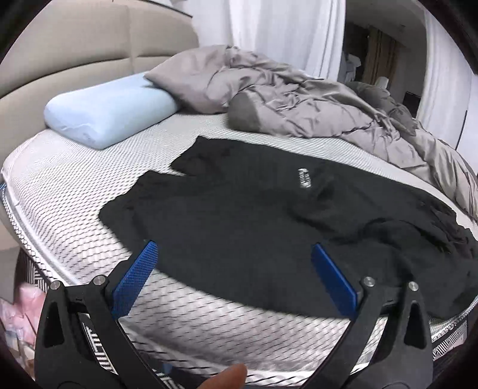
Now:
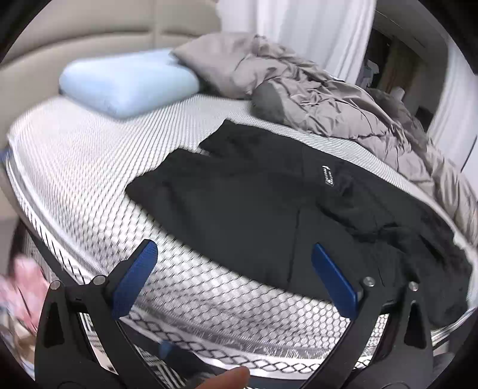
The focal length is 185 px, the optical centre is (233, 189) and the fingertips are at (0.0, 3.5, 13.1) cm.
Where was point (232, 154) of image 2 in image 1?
[201, 170]
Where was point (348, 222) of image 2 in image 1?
[326, 226]
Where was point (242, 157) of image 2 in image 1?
[212, 172]
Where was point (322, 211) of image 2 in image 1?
[294, 218]
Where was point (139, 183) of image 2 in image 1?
[110, 208]
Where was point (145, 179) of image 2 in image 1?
[114, 205]
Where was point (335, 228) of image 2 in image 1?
[312, 233]
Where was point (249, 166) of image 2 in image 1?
[218, 180]
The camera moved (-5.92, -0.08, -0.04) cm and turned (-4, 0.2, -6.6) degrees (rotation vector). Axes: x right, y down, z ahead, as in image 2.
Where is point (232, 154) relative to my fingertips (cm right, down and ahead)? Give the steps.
In image 1: (201, 170)
Lens distortion: small
With the camera's turn undone = (201, 170) rotated by (4, -0.2, 6.6) degrees = (203, 153)
Parallax in x = 203 - 232 = -29 px
Pixels from centre = 203 - 233 = -30 px
Depth = (focal length × move right - pixels from centre × move ahead) / parallax = (185 × (-5.92) - (-30) × (-0.04)) / (-29) = (-1095.2 - 1.2) / (-29) = -1096.4 / (-29) = 37.8 cm
Right of the camera = (x - centre x) × depth / focal length = (232 - 233) × 37.8 / 185 = -0.2 cm
Down from the camera = (y - centre y) × depth / focal length = (154 - 189) × 37.8 / 185 = -7.2 cm
From the fingertips = (right, down, depth) - fingertips = (-0.2, -7.2, 37.8) - (0.0, 3.5, 13.1) = (-0.2, -10.7, 24.7) cm
Would closing now pinch that exact spot? no
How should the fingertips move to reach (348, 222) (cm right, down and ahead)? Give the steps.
In image 1: (326, 226)
Lens distortion: too large to triangulate
Depth ≈ 28.7 cm
Right of the camera ≈ 21.3 cm
Down from the camera ≈ 6.1 cm
From the fingertips = (right, down, depth) - fingertips = (21.3, 6.1, 28.7) - (0.0, 3.5, 13.1) = (21.3, 2.6, 15.6) cm
Would closing now pinch that exact spot? no
